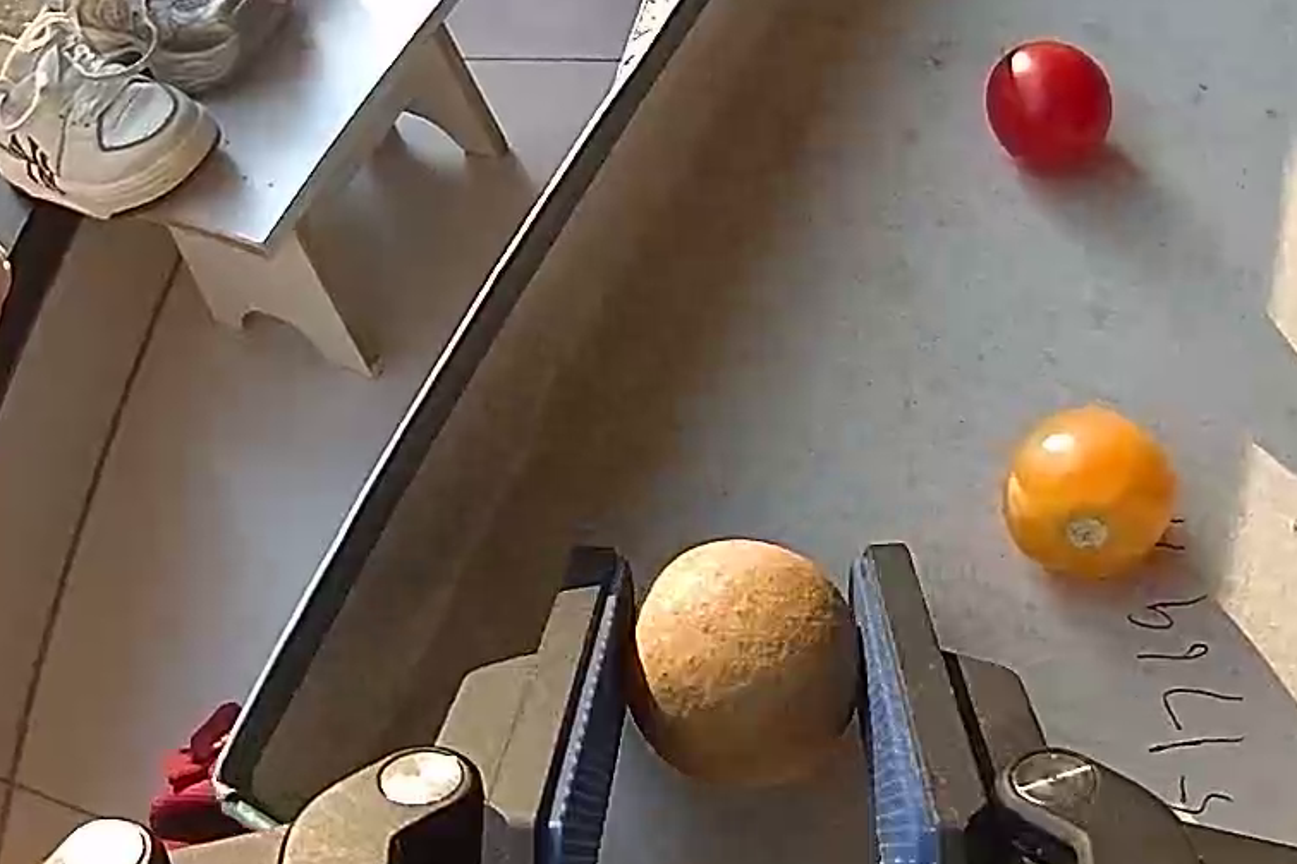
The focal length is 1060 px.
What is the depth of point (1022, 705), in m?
0.09
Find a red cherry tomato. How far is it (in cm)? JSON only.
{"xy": [1050, 95], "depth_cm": 16.1}
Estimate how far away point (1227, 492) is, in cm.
14.0
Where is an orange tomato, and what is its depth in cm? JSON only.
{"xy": [1088, 483], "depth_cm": 12.2}
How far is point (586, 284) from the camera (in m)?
0.14
